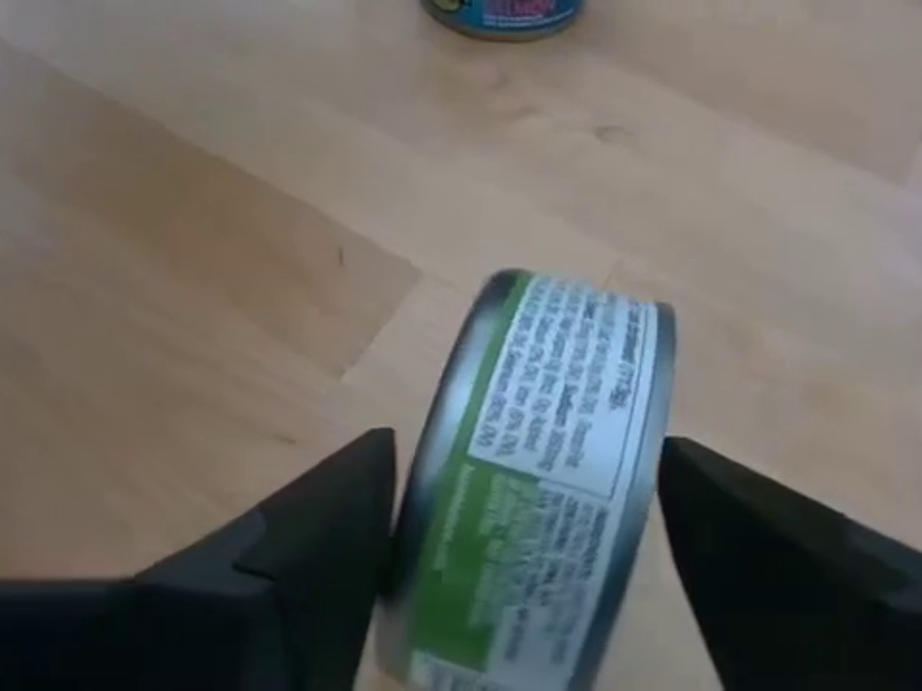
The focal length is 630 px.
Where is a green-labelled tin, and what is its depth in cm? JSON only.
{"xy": [534, 482], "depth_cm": 8.3}
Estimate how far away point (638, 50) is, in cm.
27.6
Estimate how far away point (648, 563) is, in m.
0.163
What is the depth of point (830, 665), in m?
0.063
